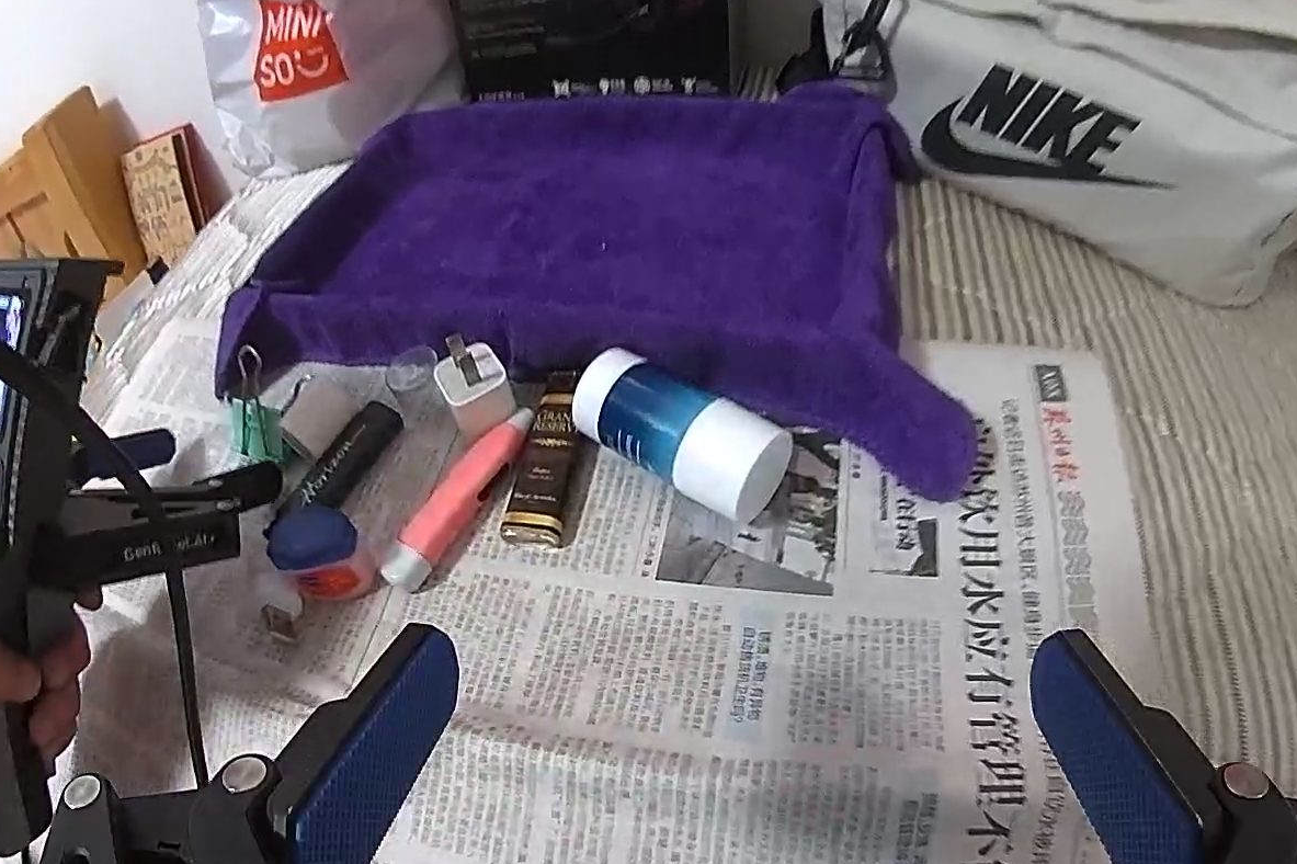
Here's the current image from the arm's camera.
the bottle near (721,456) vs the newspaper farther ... the bottle
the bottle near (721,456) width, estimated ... 32 mm
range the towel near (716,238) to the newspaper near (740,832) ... 270 mm
